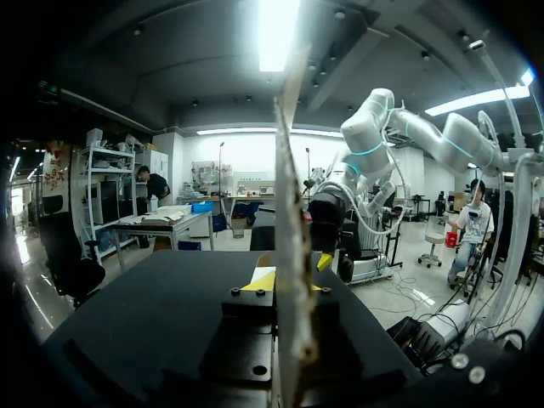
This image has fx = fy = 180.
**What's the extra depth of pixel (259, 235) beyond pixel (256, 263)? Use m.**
0.53

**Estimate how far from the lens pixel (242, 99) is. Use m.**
3.82

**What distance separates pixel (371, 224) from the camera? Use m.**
1.77

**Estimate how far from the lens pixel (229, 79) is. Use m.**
2.89

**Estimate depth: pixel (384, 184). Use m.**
1.47

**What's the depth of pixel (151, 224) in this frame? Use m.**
1.14

